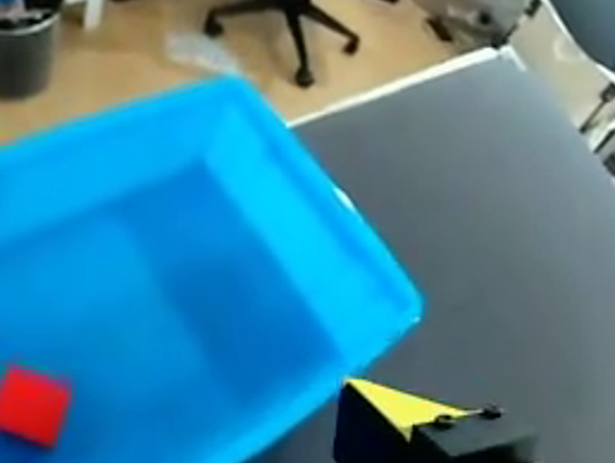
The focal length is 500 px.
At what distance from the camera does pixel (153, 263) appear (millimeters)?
276 mm
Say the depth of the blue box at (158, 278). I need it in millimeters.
273 mm
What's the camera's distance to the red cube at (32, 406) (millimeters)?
183 mm
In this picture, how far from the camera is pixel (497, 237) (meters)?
0.429 m
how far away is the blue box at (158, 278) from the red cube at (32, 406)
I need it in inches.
4.2 in
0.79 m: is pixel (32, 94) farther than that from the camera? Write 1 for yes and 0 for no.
1
